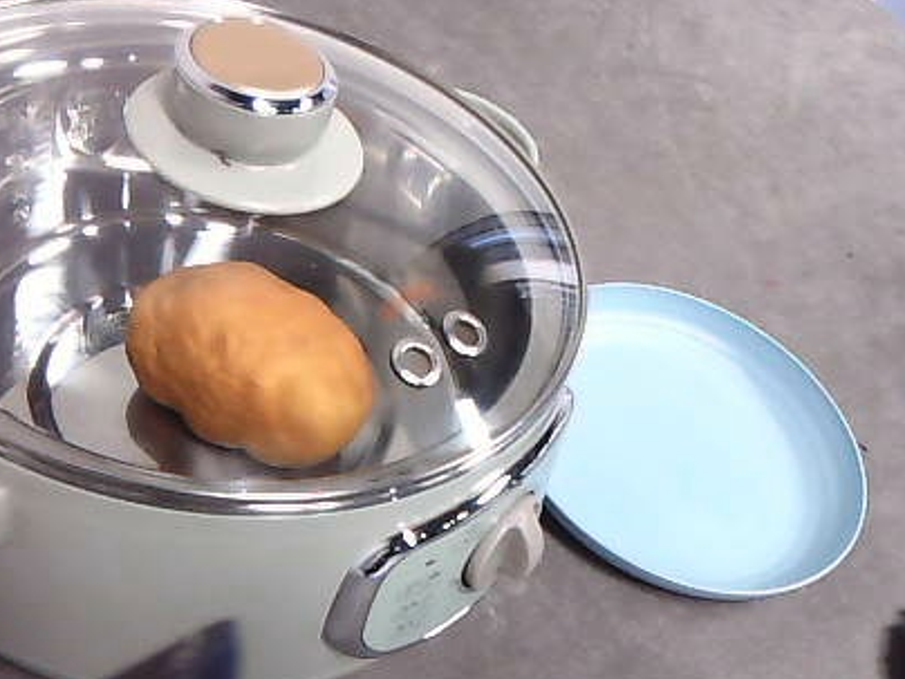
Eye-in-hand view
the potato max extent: 0.09 metres
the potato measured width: 0.06 metres
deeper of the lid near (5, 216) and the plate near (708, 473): the plate
